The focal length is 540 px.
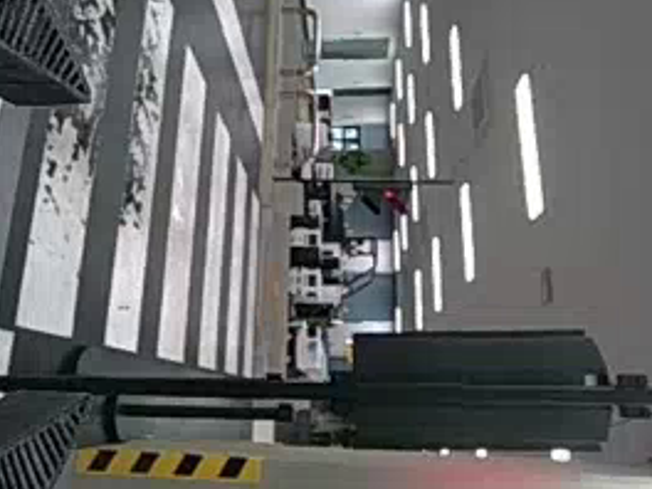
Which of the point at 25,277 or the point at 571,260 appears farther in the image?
the point at 571,260

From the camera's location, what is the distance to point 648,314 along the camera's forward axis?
2.964 m

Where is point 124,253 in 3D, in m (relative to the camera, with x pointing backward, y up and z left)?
(-2.734, -0.046, 1.059)

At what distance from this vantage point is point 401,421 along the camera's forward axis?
5.185 ft

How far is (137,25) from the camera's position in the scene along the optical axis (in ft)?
9.454

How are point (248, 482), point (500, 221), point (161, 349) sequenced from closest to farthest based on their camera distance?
point (248, 482), point (161, 349), point (500, 221)

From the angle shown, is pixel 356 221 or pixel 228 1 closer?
pixel 228 1

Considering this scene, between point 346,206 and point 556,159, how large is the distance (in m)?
6.274

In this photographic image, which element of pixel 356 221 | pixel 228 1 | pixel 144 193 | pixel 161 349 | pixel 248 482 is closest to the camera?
pixel 248 482

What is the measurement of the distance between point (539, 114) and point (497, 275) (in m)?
1.823

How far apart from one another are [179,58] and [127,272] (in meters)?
1.667

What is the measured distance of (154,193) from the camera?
3.143 m

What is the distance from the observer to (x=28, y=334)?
1.877 m

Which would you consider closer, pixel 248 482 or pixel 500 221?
pixel 248 482

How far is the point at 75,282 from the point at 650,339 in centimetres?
288.8

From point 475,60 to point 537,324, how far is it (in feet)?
12.036

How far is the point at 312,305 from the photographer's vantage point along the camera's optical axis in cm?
1028.2

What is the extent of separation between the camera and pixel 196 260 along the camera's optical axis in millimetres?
4031

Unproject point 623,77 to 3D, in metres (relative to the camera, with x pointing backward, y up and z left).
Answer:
(-3.229, 0.965, -1.709)

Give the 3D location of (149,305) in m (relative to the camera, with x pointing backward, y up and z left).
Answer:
(-3.086, -0.357, 1.045)

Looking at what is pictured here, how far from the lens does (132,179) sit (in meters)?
2.829

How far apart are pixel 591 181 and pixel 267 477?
9.220 feet

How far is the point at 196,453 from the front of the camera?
2194 mm
